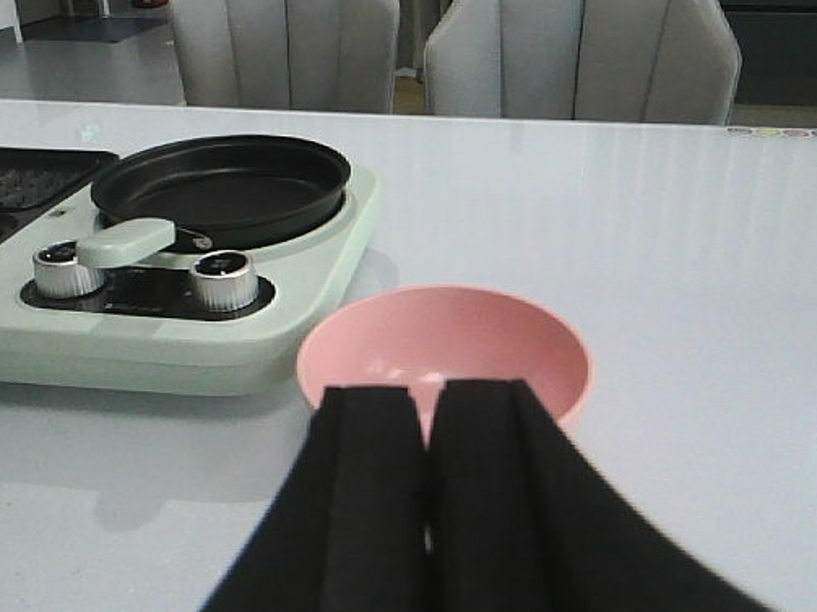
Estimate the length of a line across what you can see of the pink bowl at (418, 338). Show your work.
Physical span ~ 13.1 cm
Edge pixels: (298, 361), (590, 361)
Span in the image = 590 - 298 = 292 px
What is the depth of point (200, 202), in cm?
54.0
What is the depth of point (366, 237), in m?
0.524
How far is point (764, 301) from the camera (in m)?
0.523
